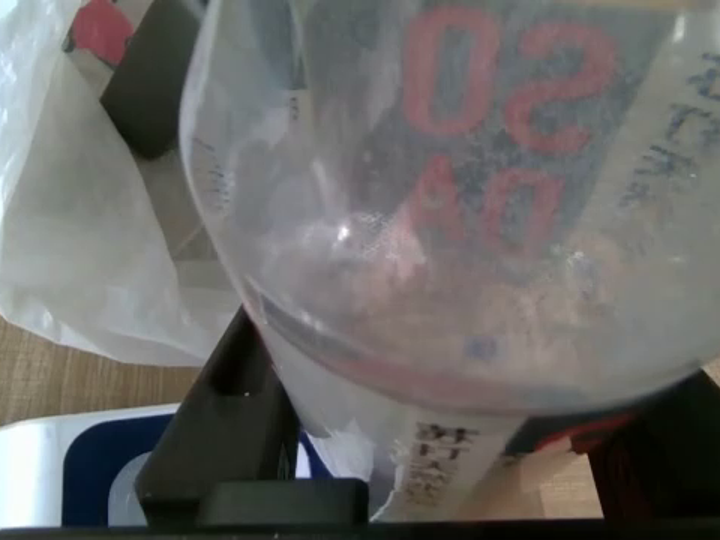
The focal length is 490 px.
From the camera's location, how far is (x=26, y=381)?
7.91 inches

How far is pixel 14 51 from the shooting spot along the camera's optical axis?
145 mm

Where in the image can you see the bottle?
(507, 195)

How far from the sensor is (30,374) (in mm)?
202

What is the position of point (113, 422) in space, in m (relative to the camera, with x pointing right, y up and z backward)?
(-0.079, -0.049, -0.160)

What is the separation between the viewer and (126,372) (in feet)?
0.737

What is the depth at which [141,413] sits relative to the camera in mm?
167

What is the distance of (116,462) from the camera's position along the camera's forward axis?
0.518 ft

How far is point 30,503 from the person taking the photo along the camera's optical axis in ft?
0.475

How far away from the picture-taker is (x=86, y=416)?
0.158m

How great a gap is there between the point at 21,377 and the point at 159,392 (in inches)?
2.08

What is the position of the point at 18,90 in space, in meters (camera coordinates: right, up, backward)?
(-0.096, 0.051, -0.142)
